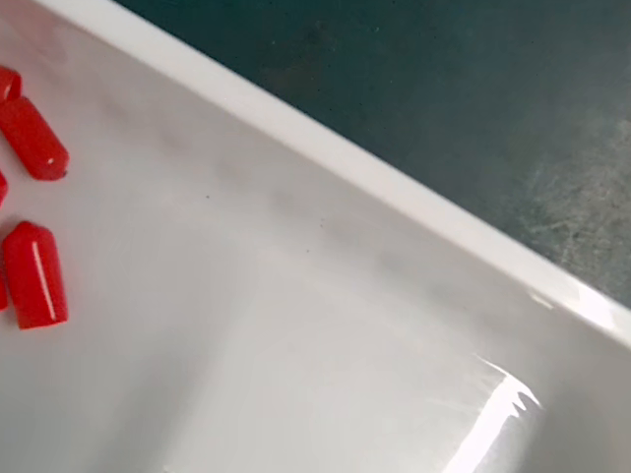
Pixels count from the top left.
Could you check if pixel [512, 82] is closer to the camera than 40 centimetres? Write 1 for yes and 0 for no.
1
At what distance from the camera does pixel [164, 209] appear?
about 16.5 centimetres
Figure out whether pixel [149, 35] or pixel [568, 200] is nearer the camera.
pixel [149, 35]
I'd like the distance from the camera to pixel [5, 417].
about 16.1 centimetres
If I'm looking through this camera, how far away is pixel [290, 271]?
about 17.0 centimetres
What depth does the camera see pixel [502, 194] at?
about 17.9 centimetres
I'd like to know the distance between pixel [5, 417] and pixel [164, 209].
about 6.2 centimetres
